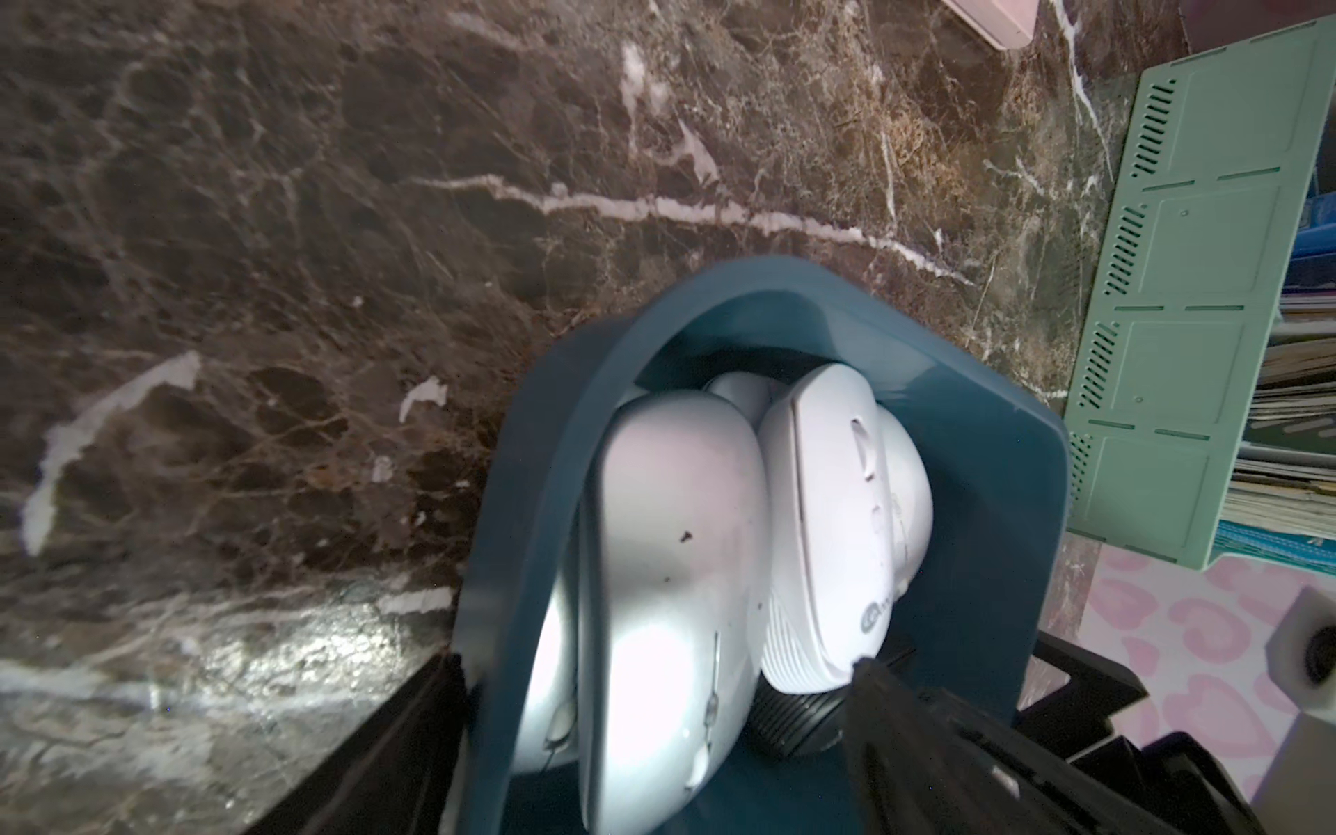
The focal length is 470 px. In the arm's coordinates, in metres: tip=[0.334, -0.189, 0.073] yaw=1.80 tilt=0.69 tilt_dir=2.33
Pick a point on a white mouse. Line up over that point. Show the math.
White mouse: at (832, 531)
Going straight down, the gripper lands at: (653, 681)
Error right in the picture ≈ 0.057 m
Error up in the picture ≈ 0.016 m
Picture right, in the arm's axes = (cos(yaw), sin(yaw)) = (cos(1.80), sin(1.80)) = (-0.227, 0.974)
Picture up, in the arm's axes = (-sin(yaw), cos(yaw)) = (-0.974, -0.227)
Move = error right · picture right + error up · picture up = 0.057 · (-0.227, 0.974) + 0.016 · (-0.974, -0.227) = (-0.029, 0.052) m
Target = tip + move = (0.334, -0.189) + (-0.029, 0.052) = (0.305, -0.137) m
Distance to move = √((-0.029)² + 0.052²) = 0.060 m
Lined up to begin with (within 0.02 m)? 0.060 ≥ 0.02, so no
